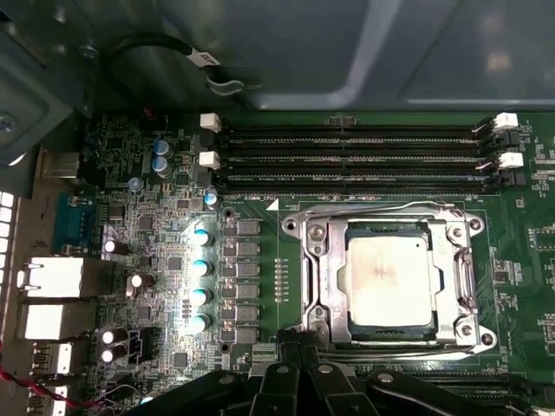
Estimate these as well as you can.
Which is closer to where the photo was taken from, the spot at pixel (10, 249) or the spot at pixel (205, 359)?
the spot at pixel (10, 249)

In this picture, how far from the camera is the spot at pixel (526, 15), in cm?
~12.1 cm

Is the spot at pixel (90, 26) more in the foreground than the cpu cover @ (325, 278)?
yes

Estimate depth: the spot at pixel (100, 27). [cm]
~12.6 cm

